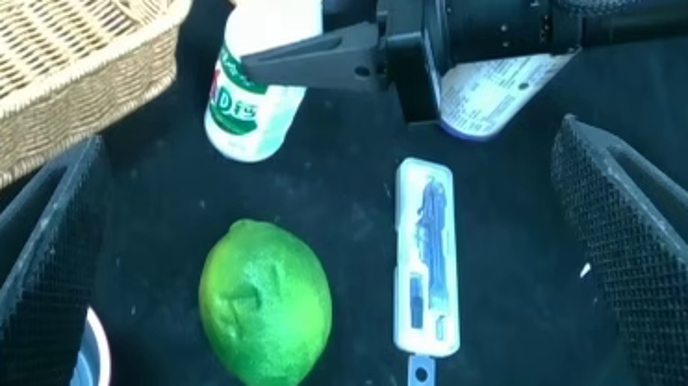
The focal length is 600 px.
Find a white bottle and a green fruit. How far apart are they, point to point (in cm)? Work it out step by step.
White bottle: pixel (277, 19), depth ≈ 28.3 cm
Green fruit: pixel (264, 281), depth ≈ 27.9 cm
Gap in the image plane ≈ 12.3 cm
Depth gap = 28.3 − 27.9 = 0.4 cm
Distance = √(gap in the image plane² + depth gap²) = √(12.3² + 0.4²) = 12.3 cm
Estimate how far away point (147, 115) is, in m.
0.378
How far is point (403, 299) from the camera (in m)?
0.352
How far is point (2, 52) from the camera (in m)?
0.367
